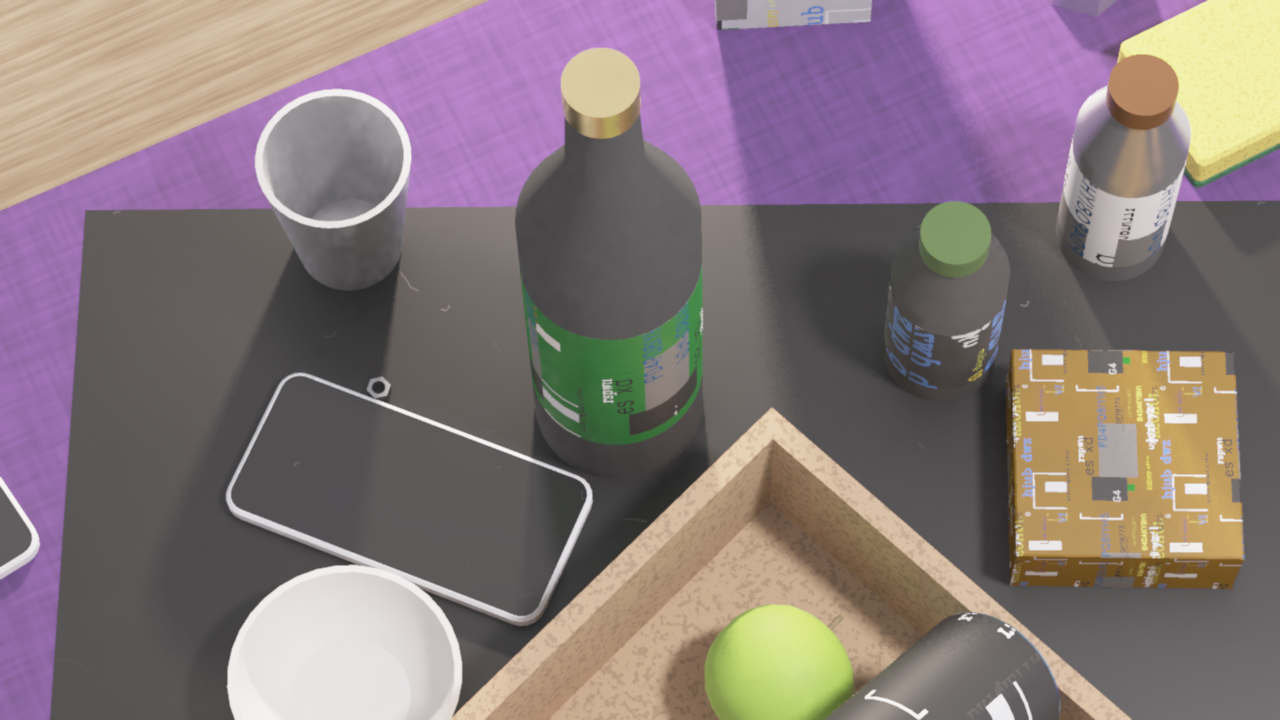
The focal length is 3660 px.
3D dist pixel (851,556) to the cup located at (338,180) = 0.30 m
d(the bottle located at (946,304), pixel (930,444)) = 0.10 m
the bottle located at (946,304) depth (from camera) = 1.57 m
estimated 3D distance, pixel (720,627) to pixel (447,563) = 0.12 m
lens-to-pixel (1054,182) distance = 1.70 m
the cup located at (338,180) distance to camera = 1.68 m
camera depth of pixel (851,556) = 1.60 m
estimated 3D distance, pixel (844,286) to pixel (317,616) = 0.29 m
